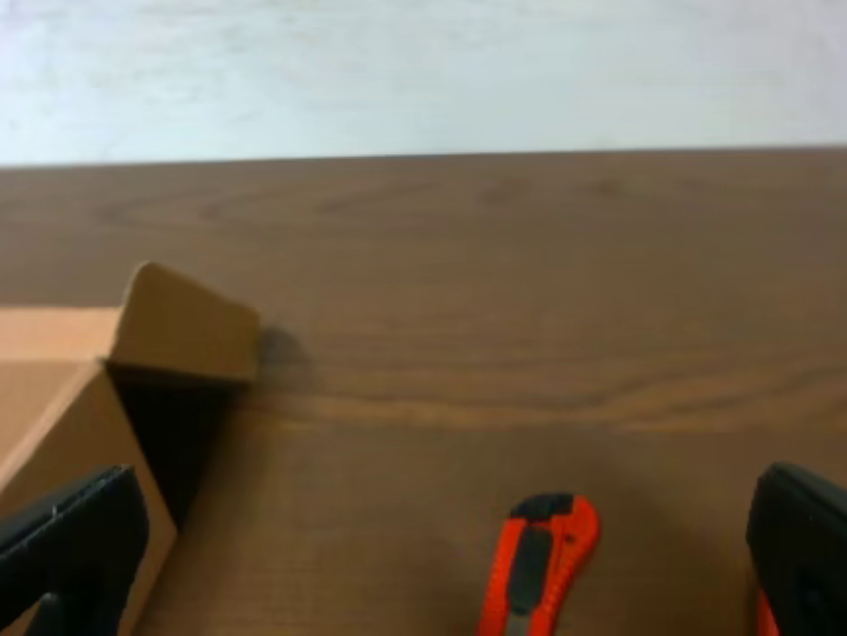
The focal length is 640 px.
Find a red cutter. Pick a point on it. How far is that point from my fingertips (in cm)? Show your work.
Where the fingertips would meet: at (440, 514), depth ~ 9.5 cm
Red cutter: at (550, 535), depth ~ 25.2 cm
Ahead = object depth - fingertip depth = 25.2 - 9.5 = 15.7 cm
Right of the fingertips ~ 4.3 cm
Down from the fingertips ~ 6.6 cm
Total distance = sqrt(ahead**2 + right**2 + down**2) = sqrt(15.7**2 + 4.3**2 + 6.6**2) = 17.6 cm
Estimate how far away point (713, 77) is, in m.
0.547
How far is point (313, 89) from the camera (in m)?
0.556
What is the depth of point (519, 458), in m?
0.299
